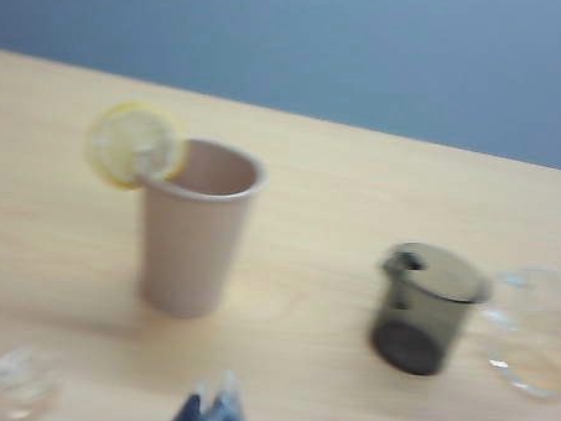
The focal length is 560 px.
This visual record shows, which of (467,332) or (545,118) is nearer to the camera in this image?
(467,332)

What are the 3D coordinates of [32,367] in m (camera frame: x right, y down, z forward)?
(-0.126, 0.080, 0.287)

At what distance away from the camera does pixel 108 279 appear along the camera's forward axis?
1.177 ft

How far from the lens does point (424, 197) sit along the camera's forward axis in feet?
1.924

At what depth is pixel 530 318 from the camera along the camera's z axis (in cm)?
43.4

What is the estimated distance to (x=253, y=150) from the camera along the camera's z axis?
59.1 centimetres

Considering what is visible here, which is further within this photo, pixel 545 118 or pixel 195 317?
pixel 545 118

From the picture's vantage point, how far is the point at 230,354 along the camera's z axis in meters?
0.328

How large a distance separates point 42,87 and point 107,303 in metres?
0.370

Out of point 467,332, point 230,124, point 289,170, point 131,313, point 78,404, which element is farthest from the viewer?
point 230,124

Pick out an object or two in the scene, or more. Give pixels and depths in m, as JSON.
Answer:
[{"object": "lemon slice", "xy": [134, 145], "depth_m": 0.311}]

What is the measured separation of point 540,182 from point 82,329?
1.927 feet

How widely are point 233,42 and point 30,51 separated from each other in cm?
25.6

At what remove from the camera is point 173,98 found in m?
0.675

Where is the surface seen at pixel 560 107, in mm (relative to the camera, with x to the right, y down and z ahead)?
(356, -132, 729)

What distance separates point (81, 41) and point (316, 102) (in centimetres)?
30.4

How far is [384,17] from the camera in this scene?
0.673m

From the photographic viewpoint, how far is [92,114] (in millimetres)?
578
